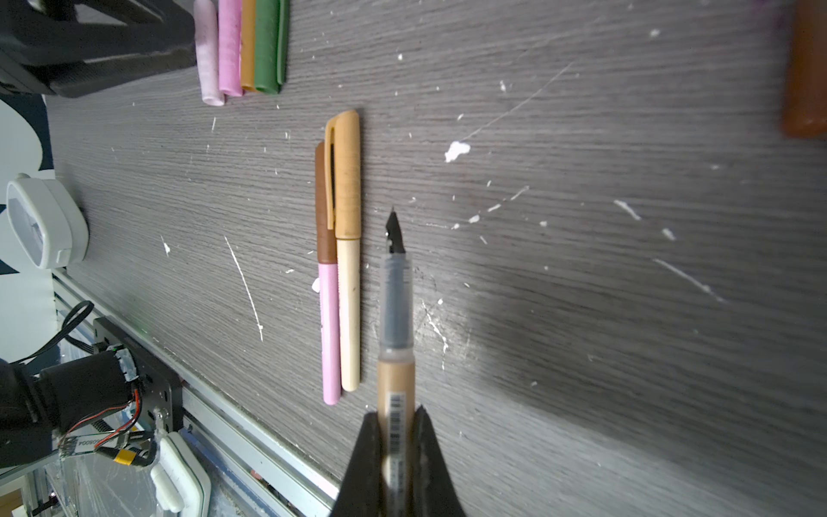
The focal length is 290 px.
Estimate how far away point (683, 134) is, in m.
0.09
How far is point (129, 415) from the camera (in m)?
0.31
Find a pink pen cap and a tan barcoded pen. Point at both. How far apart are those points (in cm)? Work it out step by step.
Pink pen cap: at (234, 38), depth ≈ 17.4 cm
Tan barcoded pen: at (397, 367), depth ≈ 8.4 cm
Difference across the image ≈ 18.2 cm
Depth difference = 17.4 − 8.4 = 9.0 cm
Distance = √(difference across the image² + depth difference²) = √(18.2² + 9.0²) = 20.3 cm
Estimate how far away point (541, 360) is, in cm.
11.7
